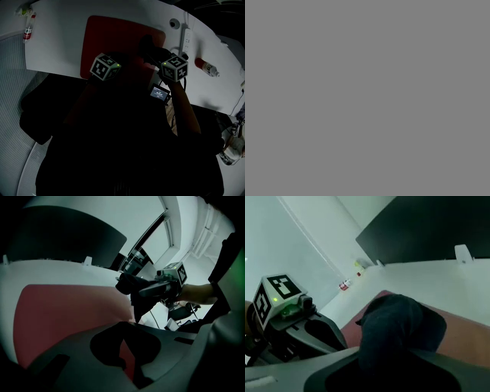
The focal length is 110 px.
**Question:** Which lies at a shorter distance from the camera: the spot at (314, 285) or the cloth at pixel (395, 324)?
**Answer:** the cloth at pixel (395, 324)

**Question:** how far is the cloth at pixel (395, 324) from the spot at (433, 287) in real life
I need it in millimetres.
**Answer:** 235 mm

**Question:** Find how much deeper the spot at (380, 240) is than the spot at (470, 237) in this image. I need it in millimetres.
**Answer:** 342 mm

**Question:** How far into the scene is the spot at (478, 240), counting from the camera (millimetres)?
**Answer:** 169 mm

